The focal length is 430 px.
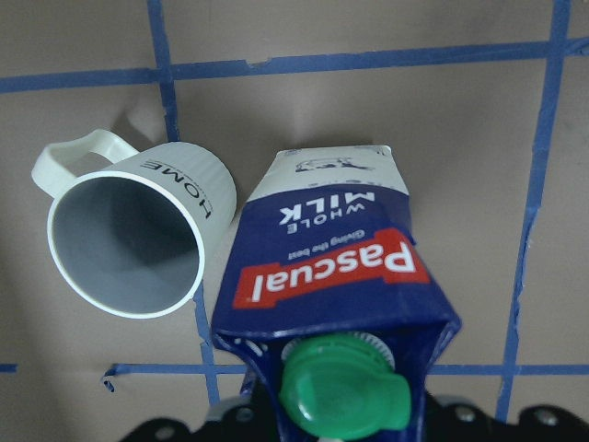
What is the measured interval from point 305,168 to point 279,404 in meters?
0.126

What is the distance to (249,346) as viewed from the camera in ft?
0.393

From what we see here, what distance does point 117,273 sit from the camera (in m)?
0.256

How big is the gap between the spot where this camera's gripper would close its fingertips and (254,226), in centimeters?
6.4

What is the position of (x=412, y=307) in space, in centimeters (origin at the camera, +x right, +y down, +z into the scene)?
(3.2, 2.3, 11.6)

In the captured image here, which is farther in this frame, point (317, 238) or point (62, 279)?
point (62, 279)

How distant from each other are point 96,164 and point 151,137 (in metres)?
0.046

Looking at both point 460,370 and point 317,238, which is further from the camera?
point 460,370

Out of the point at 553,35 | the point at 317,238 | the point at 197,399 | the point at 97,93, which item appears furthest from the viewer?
the point at 197,399

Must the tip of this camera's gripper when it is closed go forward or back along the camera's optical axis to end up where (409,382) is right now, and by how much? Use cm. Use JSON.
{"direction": "back", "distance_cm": 3.8}

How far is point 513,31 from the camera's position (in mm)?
253

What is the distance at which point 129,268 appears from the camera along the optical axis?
0.871ft

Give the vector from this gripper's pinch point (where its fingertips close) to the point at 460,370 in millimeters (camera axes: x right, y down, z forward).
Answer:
(119, 61, 181)

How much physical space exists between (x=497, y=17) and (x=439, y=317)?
0.215 m

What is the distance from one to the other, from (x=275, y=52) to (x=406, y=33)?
80 millimetres

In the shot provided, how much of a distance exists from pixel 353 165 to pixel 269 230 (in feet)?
0.243

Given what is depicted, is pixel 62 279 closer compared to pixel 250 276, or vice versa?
pixel 250 276

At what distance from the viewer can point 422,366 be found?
120 millimetres

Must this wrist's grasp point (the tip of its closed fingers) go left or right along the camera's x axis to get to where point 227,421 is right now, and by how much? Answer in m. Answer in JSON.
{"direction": "left", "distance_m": 0.030}

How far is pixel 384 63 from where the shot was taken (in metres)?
0.264

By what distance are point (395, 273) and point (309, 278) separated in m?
0.026

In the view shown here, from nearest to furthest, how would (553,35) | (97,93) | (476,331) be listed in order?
(553,35), (97,93), (476,331)

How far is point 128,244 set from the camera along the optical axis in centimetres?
27.7

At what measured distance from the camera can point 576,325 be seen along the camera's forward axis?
1.050 ft

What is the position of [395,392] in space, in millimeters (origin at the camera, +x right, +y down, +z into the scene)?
(27, 46, 116)

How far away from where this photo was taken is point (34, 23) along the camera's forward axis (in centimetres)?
27.1

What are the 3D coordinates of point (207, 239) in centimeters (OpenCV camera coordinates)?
(-4.6, 0.9, 22.2)
